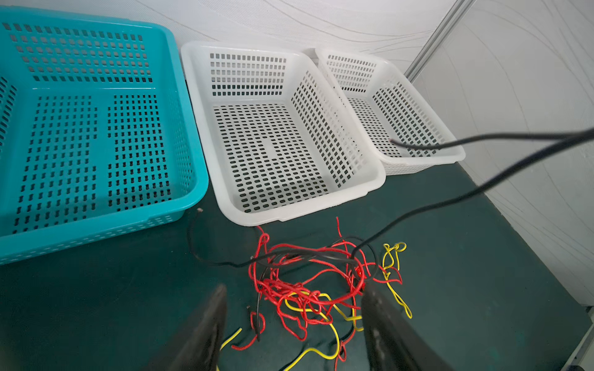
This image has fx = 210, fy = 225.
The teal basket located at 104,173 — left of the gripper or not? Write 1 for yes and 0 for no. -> 1
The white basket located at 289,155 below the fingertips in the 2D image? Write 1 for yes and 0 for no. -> 0
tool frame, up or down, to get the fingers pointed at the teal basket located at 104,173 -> down
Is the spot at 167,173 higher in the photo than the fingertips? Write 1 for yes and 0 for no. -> 1
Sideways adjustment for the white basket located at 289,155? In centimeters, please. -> 0.3cm left
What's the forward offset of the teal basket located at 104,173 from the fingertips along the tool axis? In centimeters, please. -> 22.3cm
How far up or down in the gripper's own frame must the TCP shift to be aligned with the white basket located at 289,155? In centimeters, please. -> 6.6cm down
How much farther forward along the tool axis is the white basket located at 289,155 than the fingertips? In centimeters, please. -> 34.6cm
